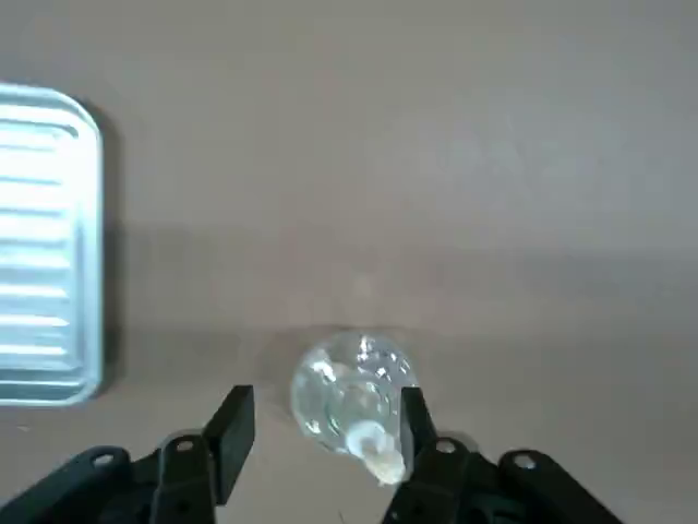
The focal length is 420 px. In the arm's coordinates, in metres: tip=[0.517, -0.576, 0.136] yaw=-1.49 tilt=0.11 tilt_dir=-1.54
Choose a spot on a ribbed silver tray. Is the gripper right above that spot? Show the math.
Ribbed silver tray: at (49, 135)
Going straight down, the gripper lands at: (320, 314)
Gap right in the picture ≈ -0.167 m
Gap up in the picture ≈ 0.120 m
Picture right, in the arm's axes = (cos(yaw), sin(yaw)) = (cos(-1.49), sin(-1.49)) = (0.081, -0.997)
Picture up, in the arm's axes = (-sin(yaw), cos(yaw)) = (0.997, 0.081)
Move = gap right · picture right + gap up · picture up = -0.167 · (0.081, -0.997) + 0.120 · (0.997, 0.081) = (0.106, 0.176) m
New position = tip + move = (0.517, -0.576) + (0.106, 0.176) = (0.623, -0.400) m
Length of the move = √(0.106² + 0.176²) = 0.205 m
Lined up (within 0.02 m)? 0.205 ≥ 0.02, so no
